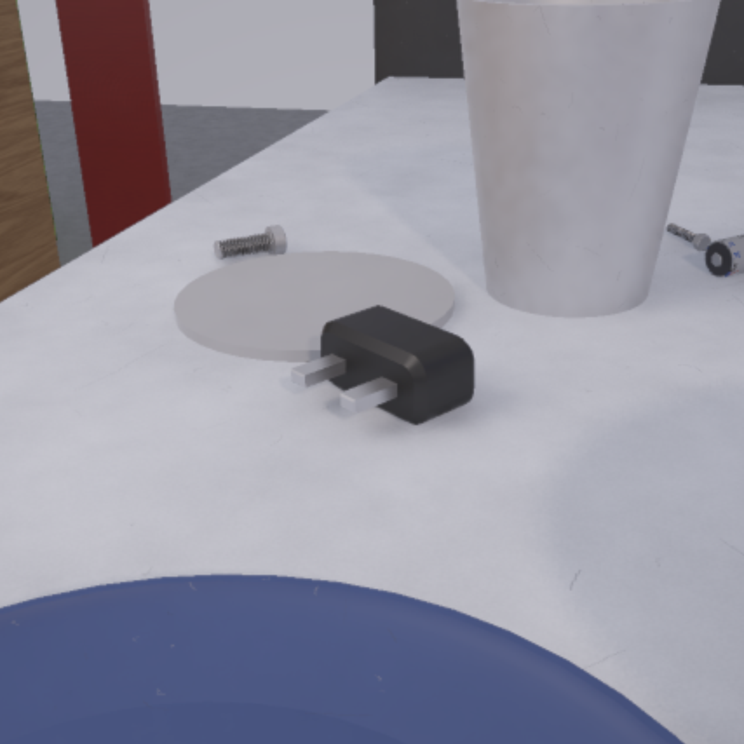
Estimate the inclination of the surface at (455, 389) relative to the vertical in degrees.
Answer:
1°
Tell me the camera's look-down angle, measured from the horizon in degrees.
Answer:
25°
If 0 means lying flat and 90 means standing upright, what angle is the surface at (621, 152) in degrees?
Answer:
83°
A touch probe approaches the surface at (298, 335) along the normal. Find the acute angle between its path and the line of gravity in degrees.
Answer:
0°
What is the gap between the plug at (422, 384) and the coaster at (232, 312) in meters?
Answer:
0.006 m
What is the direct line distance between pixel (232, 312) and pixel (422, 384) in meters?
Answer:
0.104 m
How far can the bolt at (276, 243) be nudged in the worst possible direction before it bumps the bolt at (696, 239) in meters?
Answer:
0.160 m
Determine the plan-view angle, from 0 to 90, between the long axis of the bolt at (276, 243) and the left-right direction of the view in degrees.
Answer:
27°
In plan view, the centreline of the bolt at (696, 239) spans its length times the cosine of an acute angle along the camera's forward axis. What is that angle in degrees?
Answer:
18°
